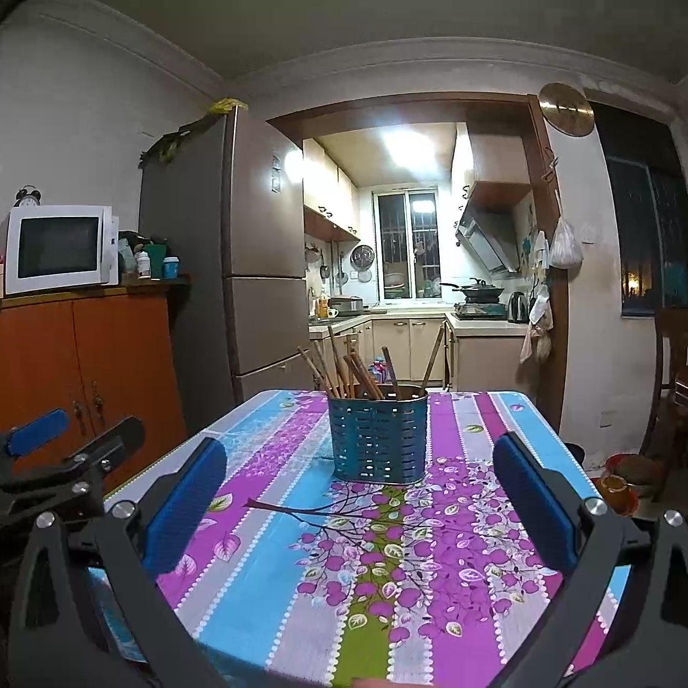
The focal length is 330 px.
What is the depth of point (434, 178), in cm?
328.3
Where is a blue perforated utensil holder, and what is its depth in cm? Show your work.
Location: (378, 437)
Endpoints: (332, 434), (426, 434)
Size in pixels = 426 - 332 = 94 px
Real size ≈ 14.1 cm
Depth = focal length · real size / size in pixels = 330 · 14.1 / 94 = 49.5 cm
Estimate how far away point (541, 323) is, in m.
1.498
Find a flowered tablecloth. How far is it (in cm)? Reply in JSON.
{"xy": [359, 556], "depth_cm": 32.0}
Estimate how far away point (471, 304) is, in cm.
232.0
